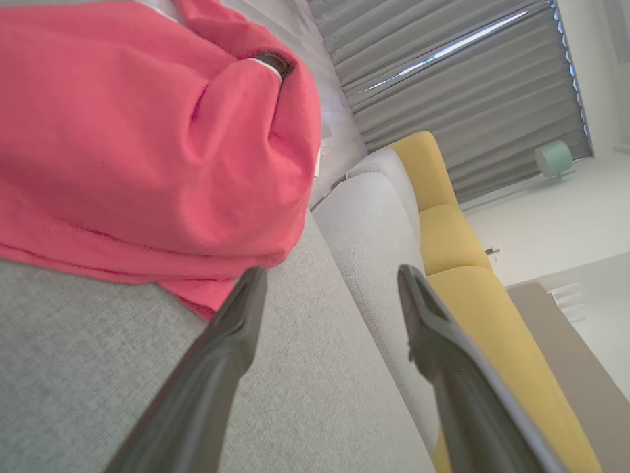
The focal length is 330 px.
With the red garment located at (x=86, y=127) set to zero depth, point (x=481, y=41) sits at two hundred ninety-two centimetres.
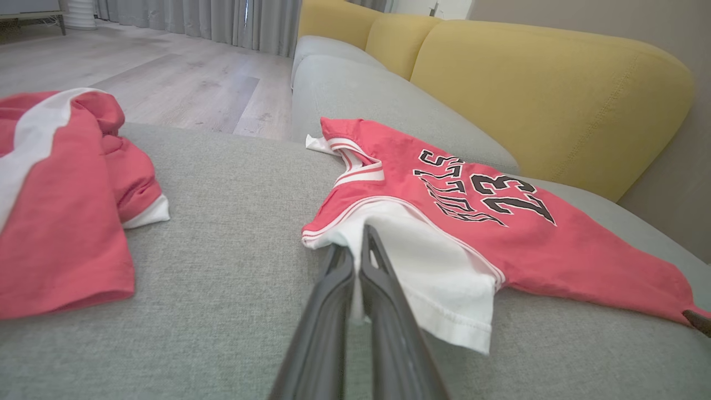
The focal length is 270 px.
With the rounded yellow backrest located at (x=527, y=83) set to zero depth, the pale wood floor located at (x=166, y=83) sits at seventy-three centimetres.
